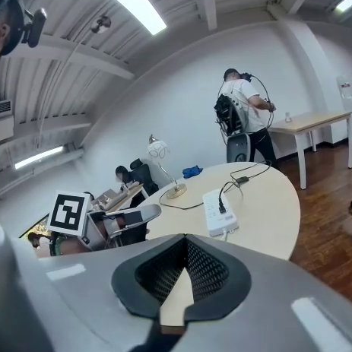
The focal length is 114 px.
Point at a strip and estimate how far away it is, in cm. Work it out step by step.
Location: (217, 211)
Endpoints: (205, 218), (229, 207)
Apparent size = √((229 − 205)² + (218 − 207)²) = 26 px
Physical size ≈ 8.3 cm
Distance from the camera = focal length × physical size ÷ apparent size = 114 × 8.3 ÷ 26 = 36.4 cm
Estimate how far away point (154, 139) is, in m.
0.59
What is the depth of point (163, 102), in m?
1.71
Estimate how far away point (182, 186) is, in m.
0.72
